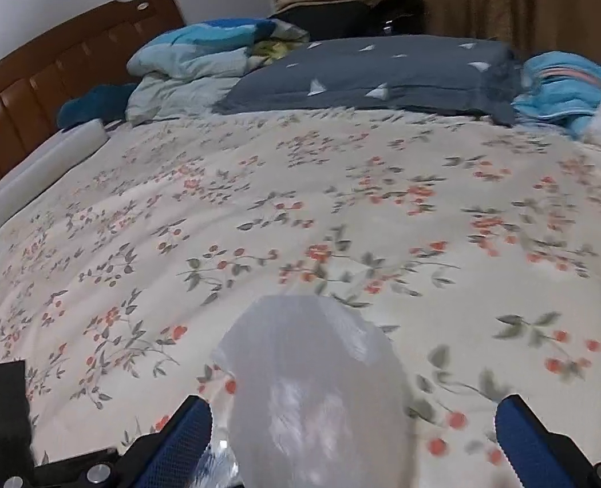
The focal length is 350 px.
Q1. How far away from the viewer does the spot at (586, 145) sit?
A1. 35.6 cm

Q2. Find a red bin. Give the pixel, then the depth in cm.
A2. No red bin visible

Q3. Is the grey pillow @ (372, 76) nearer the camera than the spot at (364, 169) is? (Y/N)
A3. N

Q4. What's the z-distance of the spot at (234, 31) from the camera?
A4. 88.4 cm

